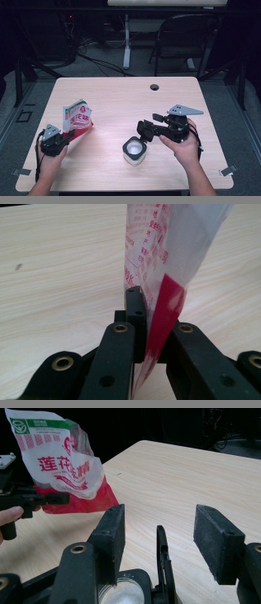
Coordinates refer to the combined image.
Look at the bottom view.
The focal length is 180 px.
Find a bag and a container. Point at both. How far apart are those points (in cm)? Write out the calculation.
Bag: pixel (60, 466), depth ≈ 28.7 cm
Container: pixel (121, 594), depth ≈ 21.0 cm
Offset in the image plane ≈ 19.9 cm
Depth offset = 28.7 − 21.0 = 7.7 cm
Total distance = √(offset in the image plane² + depth offset²) = √(19.9² + 7.7²) = 21.3 cm
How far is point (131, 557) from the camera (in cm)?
32.8
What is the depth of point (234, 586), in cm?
25.5
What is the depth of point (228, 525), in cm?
7.8
